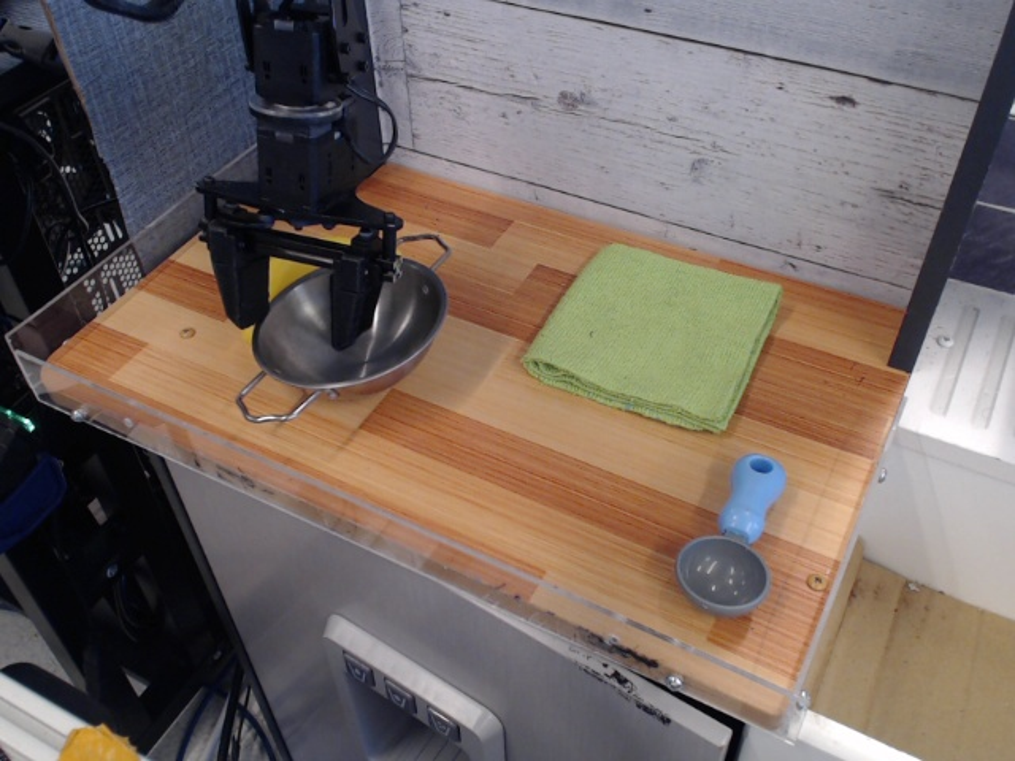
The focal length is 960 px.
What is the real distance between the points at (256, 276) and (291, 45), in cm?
12.2
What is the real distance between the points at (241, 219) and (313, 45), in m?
0.098
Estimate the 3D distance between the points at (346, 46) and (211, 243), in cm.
11.3
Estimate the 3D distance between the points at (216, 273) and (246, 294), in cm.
1.9
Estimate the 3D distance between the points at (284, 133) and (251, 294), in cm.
9.1
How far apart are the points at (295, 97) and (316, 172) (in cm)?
3.3
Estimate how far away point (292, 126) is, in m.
0.408
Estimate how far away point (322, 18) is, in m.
0.420
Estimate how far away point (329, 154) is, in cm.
43.4
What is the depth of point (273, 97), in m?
0.412
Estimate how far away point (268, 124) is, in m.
0.419
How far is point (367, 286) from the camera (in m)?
0.445
